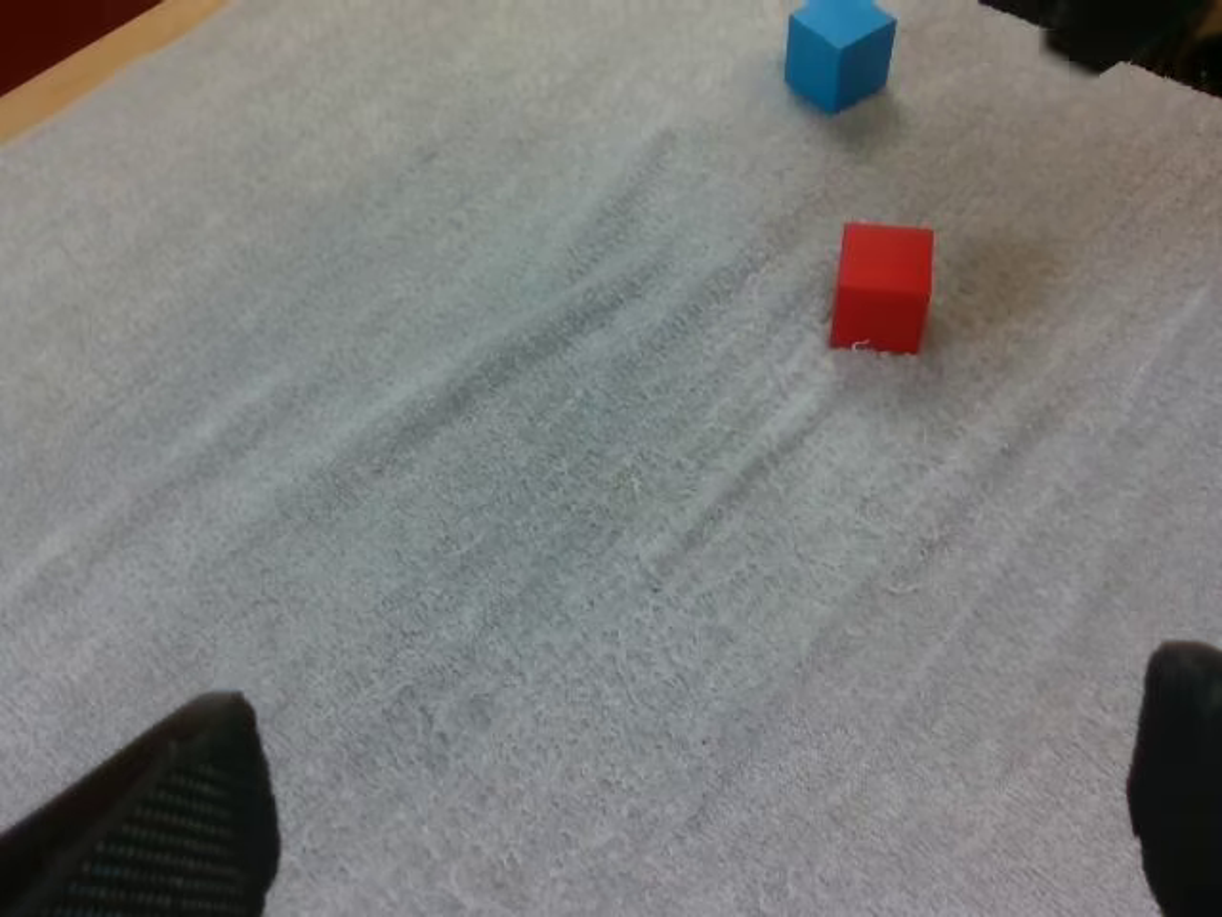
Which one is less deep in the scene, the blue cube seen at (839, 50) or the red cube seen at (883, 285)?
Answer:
red cube
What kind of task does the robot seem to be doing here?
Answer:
Picking up or stacking small blocks
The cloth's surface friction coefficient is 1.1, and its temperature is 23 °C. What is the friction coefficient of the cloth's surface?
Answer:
The cloth's surface friction coefficient is 1.1.
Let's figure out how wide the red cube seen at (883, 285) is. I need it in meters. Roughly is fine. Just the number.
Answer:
0.04
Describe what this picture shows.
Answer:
A red cube and a blue cube sit on a wrinkled, light grey cloth, with dark gripper fingers at the lower corners.
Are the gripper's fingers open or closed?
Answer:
The gripper's fingers are spread open.
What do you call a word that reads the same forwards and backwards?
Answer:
A palindrome
